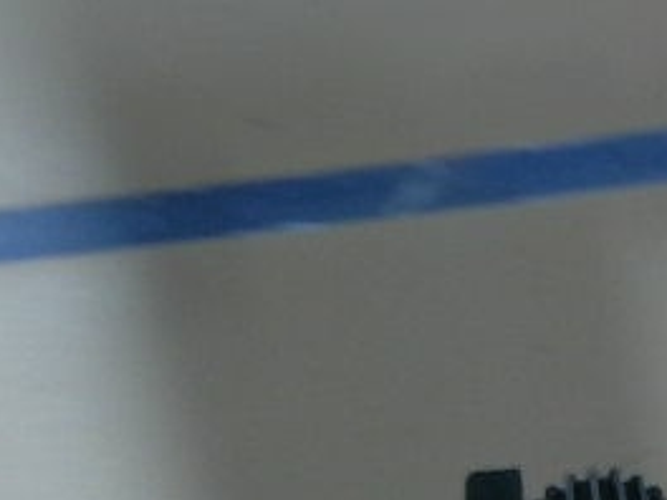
<question>How far from the camera would you say the point at x=294, y=193 is?
(1) 17.3 inches
(2) 8.3 inches
(3) 74.6 inches
(4) 35.9 inches</question>
<answer>(2) 8.3 inches</answer>
<question>Report the point-to-point distance between the point at x=546, y=352 and the point at x=413, y=311.
(1) 3.6 inches
(2) 6.7 inches
(3) 1.9 inches
(4) 1.0 inches</question>
<answer>(4) 1.0 inches</answer>
<question>What depth does the camera see the point at x=413, y=311 at?
(1) 21.4 inches
(2) 8.6 inches
(3) 33.7 inches
(4) 13.5 inches</question>
<answer>(2) 8.6 inches</answer>
<question>Determine the distance from the point at x=145, y=185 to the point at x=294, y=193.
(1) 1.8 inches
(2) 1.0 inches</question>
<answer>(2) 1.0 inches</answer>
<question>How much distance lies between the point at x=529, y=433 and the point at x=94, y=3, point to point?
(1) 6.5 inches
(2) 4.4 inches</question>
<answer>(2) 4.4 inches</answer>
